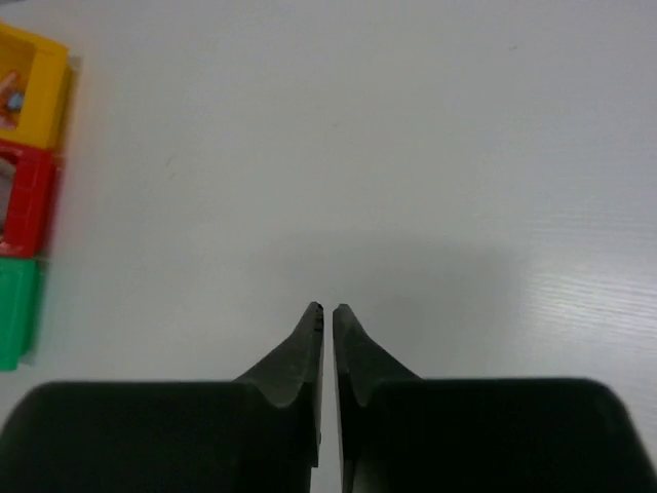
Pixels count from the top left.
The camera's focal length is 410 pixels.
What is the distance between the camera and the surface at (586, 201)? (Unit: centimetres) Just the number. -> 26.6
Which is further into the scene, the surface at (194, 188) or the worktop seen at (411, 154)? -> surface at (194, 188)
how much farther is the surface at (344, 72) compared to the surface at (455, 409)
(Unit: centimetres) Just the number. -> 31.1
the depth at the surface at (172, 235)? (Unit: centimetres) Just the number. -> 39.7
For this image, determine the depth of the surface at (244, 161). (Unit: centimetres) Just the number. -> 37.3
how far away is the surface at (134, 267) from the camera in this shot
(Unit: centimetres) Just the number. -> 41.1
